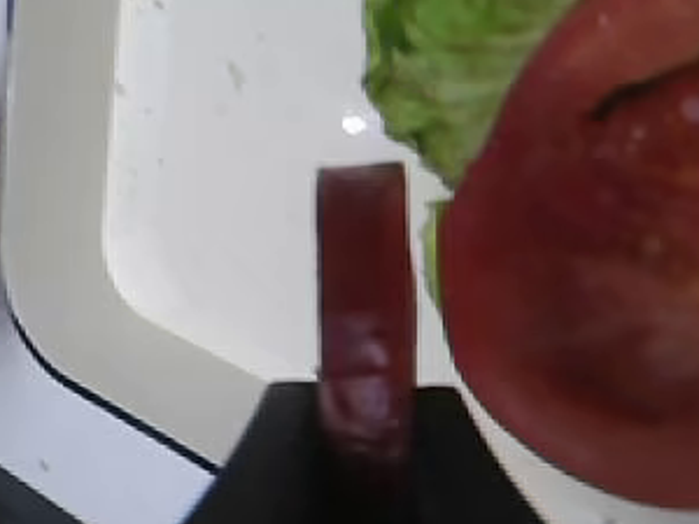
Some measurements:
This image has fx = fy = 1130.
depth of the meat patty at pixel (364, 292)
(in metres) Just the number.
0.101
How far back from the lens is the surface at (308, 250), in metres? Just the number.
0.249
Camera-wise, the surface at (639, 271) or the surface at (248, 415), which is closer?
surface at (639, 271)
